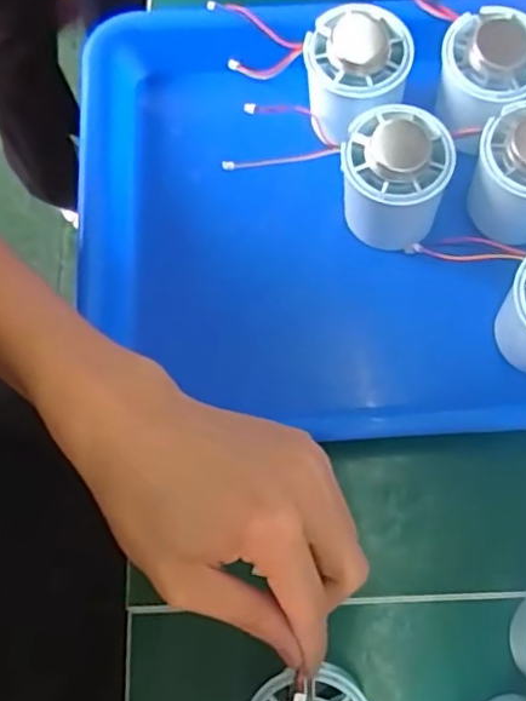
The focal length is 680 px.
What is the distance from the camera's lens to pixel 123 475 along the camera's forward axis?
0.240 metres

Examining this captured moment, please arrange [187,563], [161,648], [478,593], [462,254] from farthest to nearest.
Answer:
[161,648] → [462,254] → [478,593] → [187,563]

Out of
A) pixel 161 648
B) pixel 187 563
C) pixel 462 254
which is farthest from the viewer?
pixel 161 648

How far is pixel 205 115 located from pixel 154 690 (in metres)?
0.347

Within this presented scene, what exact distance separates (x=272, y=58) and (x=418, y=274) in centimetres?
15.0

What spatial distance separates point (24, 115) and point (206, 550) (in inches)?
36.25

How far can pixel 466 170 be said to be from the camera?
0.398m

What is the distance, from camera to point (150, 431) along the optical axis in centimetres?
24.7

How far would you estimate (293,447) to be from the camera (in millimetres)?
260

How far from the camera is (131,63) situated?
1.402 ft

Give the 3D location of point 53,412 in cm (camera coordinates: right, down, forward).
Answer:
(-7.3, 2.3, 25.4)

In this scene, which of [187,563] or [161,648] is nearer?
[187,563]

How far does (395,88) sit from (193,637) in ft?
1.077

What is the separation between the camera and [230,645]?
40.2cm

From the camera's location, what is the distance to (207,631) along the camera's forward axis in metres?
0.405

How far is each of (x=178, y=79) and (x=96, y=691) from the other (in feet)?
1.179

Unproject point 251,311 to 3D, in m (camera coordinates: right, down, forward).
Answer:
(-0.005, -0.022, 0.419)

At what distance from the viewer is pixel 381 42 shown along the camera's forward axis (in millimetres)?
364

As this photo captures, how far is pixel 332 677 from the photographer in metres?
0.272

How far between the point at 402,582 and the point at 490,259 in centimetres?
17.0

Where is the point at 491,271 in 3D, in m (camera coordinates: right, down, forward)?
(0.119, -0.040, 0.348)

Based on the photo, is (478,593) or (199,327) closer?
(478,593)

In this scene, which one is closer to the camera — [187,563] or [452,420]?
[187,563]
